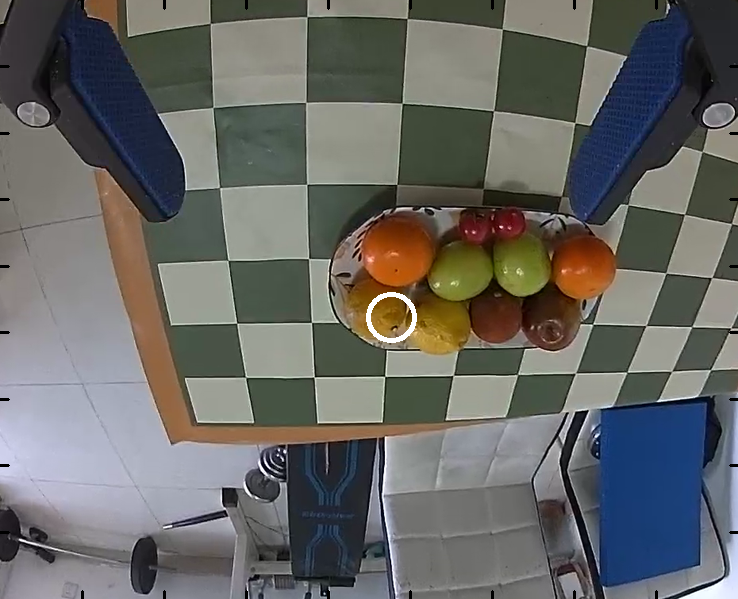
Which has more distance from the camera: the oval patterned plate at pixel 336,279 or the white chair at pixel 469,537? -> white chair
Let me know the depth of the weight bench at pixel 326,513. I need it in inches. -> 63.2
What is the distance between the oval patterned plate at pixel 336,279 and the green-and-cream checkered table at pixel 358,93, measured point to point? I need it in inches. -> 6.7
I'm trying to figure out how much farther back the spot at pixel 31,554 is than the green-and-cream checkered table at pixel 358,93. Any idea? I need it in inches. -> 63.4
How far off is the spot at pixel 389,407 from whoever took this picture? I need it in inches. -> 22.8
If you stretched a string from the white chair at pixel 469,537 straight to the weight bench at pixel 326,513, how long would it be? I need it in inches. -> 27.4
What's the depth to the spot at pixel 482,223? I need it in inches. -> 15.9
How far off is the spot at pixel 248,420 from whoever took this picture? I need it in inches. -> 22.8
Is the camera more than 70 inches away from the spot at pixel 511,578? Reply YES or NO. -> NO
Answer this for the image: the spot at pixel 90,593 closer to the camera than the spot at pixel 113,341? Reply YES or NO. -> NO
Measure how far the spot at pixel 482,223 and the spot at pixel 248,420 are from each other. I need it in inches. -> 14.5
